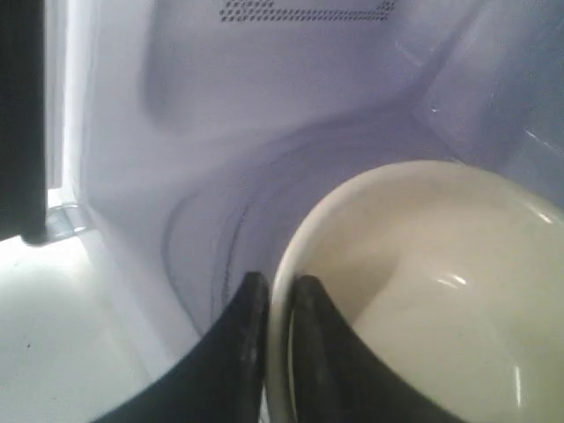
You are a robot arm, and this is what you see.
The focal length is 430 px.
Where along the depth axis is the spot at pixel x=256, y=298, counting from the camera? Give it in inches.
The spot at pixel x=256, y=298 is at a depth of 4.0 inches.
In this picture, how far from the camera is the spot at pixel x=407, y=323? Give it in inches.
From the lens, the spot at pixel x=407, y=323 is about 5.9 inches away.
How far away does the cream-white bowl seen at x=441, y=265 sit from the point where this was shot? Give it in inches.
From the viewpoint of this photo, the cream-white bowl seen at x=441, y=265 is 6.2 inches away.
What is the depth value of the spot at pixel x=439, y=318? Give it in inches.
The spot at pixel x=439, y=318 is at a depth of 6.0 inches.
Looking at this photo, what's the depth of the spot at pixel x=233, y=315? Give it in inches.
Along the camera's viewing axis, the spot at pixel x=233, y=315 is 3.6 inches out.
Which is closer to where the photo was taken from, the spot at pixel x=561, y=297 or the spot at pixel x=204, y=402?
Between the spot at pixel x=561, y=297 and the spot at pixel x=204, y=402, the one more in the foreground is the spot at pixel x=204, y=402.
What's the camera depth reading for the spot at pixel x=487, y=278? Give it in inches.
In this image, the depth of the spot at pixel x=487, y=278 is roughly 6.2 inches.
